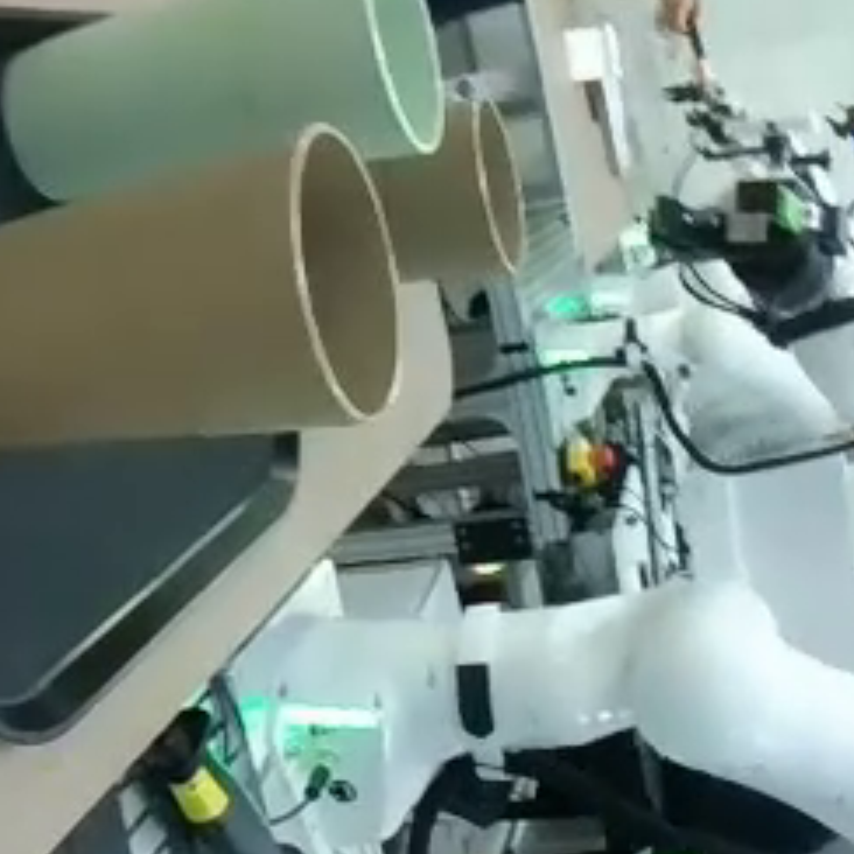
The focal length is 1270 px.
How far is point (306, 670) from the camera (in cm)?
96.9
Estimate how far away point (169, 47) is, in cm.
43.6
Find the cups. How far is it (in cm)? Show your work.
Location: (127, 302)
Opposite edges: (99, 197), (173, 438)
Size in pixels = sqrt((173 - 99)^2 + (438 - 197)^2) = 252 px
Actual size ≈ 7.1 cm
Depth = focal length * actual size / size in pixels = 1270 * 7.1 / 252 = 35.8 cm
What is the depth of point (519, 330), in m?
2.374
